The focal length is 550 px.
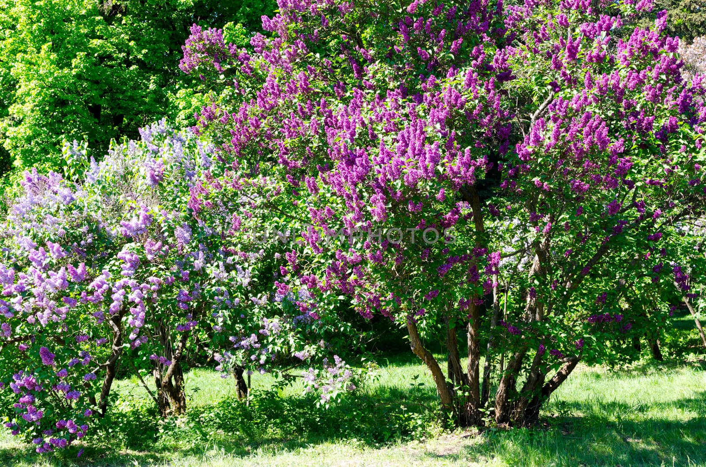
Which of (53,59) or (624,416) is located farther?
(53,59)

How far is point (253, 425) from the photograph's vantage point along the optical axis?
683 centimetres

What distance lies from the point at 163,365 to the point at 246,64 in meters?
4.49

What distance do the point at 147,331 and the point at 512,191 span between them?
4.21 meters

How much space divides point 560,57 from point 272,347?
436cm

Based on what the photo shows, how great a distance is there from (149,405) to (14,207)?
349cm

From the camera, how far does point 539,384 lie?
625cm

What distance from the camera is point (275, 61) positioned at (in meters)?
7.23

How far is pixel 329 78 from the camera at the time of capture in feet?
23.4

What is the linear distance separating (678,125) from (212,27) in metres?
13.7

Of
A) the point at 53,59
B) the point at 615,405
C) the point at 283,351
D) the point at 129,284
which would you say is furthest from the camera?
the point at 53,59

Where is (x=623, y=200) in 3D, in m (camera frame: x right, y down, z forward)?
(2.77, -0.34, 5.60)

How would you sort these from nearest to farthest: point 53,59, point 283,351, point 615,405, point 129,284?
point 129,284 → point 283,351 → point 615,405 → point 53,59

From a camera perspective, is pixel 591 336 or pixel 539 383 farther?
pixel 539 383

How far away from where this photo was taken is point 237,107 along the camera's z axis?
318 inches

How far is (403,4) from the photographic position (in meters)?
6.49

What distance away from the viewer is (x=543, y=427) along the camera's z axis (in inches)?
251

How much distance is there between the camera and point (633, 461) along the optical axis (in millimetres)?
5059

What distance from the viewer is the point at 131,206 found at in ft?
20.0

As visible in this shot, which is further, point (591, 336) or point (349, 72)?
point (349, 72)

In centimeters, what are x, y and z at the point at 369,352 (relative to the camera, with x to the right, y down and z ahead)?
(20, 145, 665)

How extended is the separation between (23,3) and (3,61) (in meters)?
1.82

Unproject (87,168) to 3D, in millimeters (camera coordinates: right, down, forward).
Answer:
(-3265, -794, 6707)
